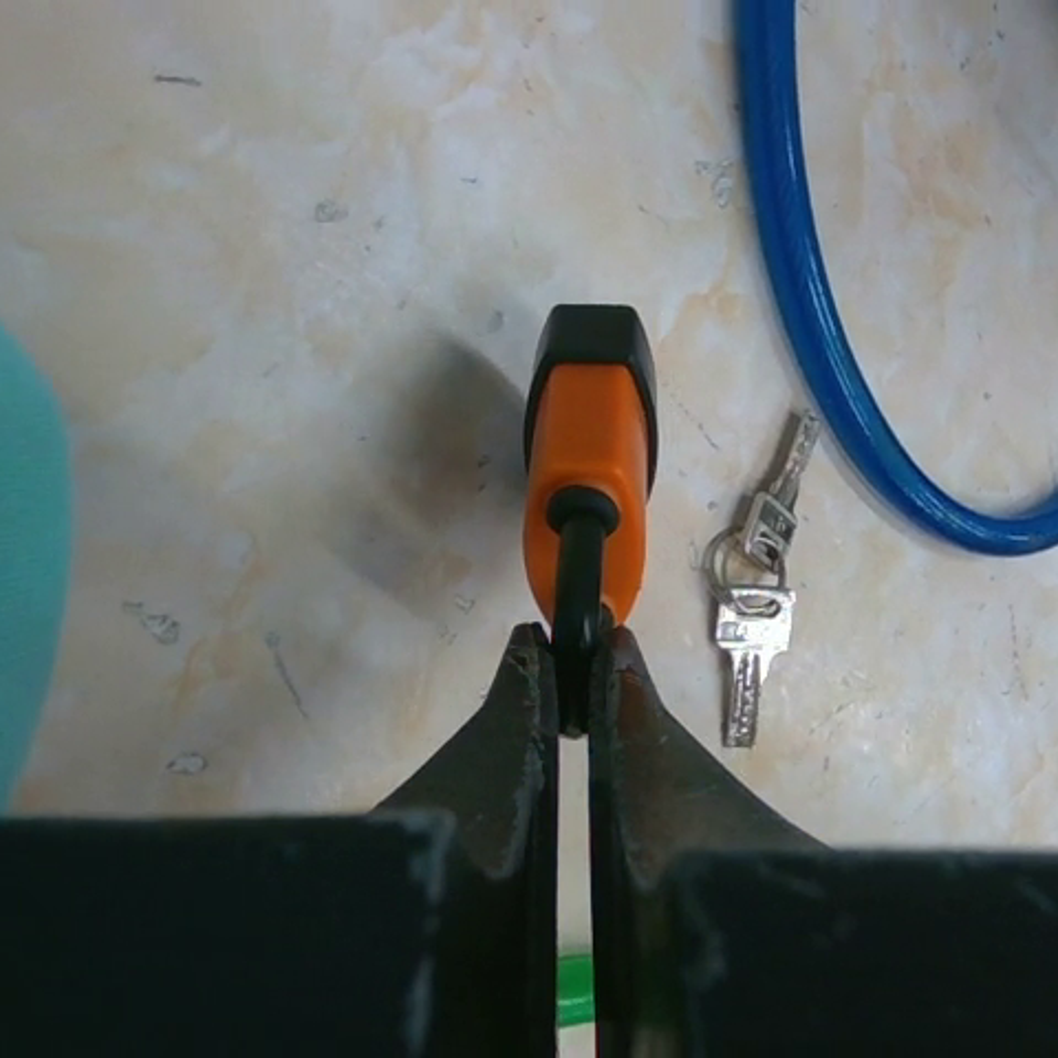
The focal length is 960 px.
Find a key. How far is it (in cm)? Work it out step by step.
Pixel: (754, 607)
Opposite edges: (738, 745), (758, 587)
Size in the image = √((758 - 738)² + (745 - 587)²) = 159 px
Physical size ≈ 3.9 cm
Depth = focal length · physical size / size in the image = 960 · 3.9 / 159 = 23.5 cm
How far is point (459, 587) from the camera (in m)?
0.191
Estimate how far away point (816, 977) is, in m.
0.032
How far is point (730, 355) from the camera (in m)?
0.226
